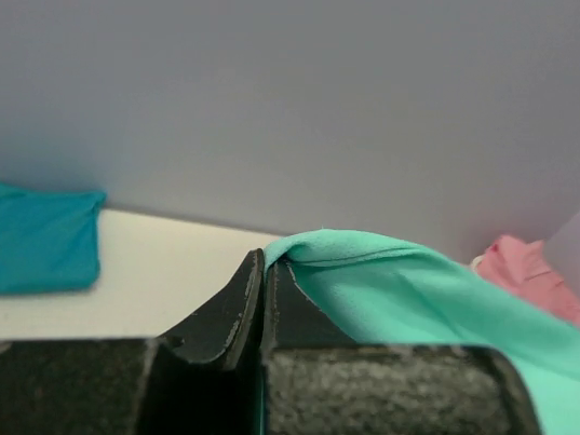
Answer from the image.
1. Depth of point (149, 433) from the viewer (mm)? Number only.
33
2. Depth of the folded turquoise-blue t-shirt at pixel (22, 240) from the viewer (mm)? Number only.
659
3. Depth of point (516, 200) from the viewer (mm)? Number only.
899
